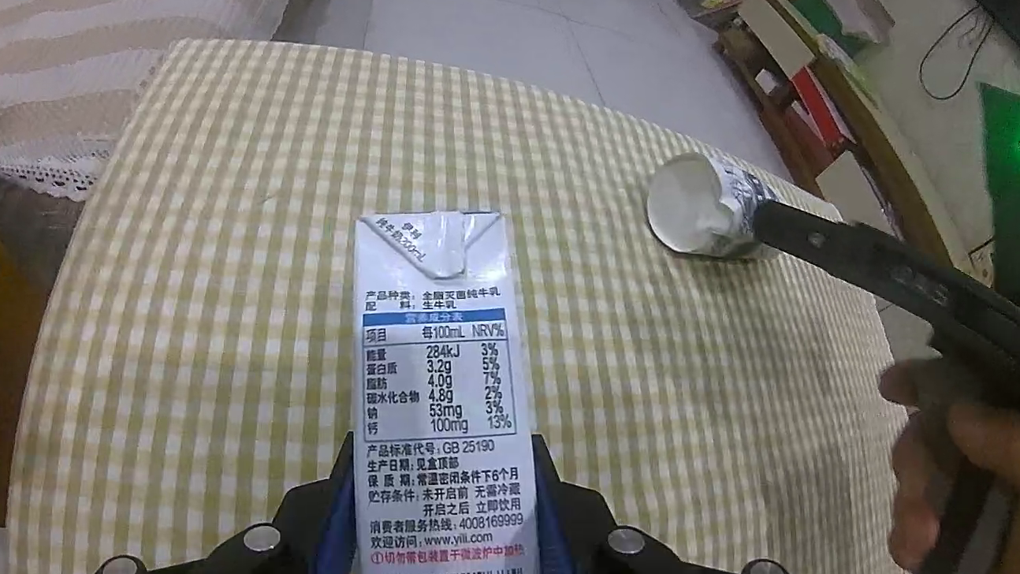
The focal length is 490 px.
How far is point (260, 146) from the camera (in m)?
0.189
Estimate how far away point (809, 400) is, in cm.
21.6
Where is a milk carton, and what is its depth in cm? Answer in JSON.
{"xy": [440, 430], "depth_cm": 10.3}
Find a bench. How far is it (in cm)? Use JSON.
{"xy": [255, 240], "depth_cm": 16.9}
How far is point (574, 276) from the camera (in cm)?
20.2
